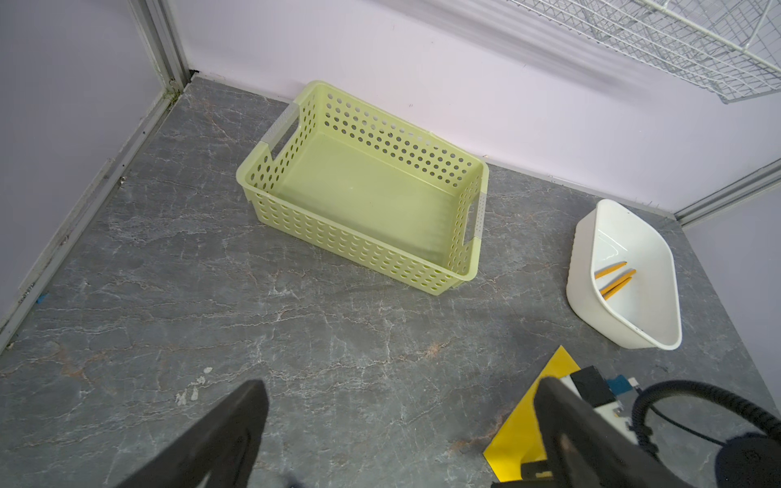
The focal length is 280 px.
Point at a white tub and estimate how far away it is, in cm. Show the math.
Position in the image: (633, 236)
Edge pixels: (613, 201), (627, 347)
Span in pixels = √((627 - 613)² + (347 - 201)²) = 147 px
Real span ≈ 25.4 cm
Depth = focal length · real span / span in pixels = 280 · 25.4 / 147 = 48.4 cm
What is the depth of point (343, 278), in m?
0.369
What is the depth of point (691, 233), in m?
0.723
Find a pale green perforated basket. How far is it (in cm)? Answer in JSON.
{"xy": [364, 187], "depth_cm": 44.6}
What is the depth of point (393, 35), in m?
0.426
